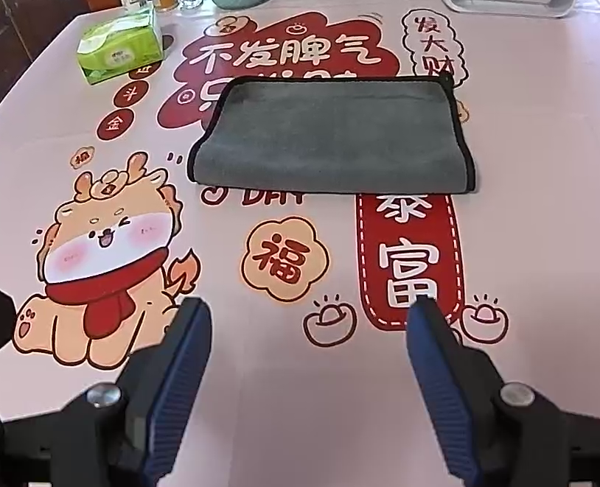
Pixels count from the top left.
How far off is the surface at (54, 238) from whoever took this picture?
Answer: 47.2 centimetres
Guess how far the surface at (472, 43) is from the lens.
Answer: 58.5 centimetres
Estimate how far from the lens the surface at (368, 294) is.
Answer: 39.0 centimetres
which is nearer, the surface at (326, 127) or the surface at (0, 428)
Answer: the surface at (0, 428)
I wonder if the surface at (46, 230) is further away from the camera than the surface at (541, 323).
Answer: yes
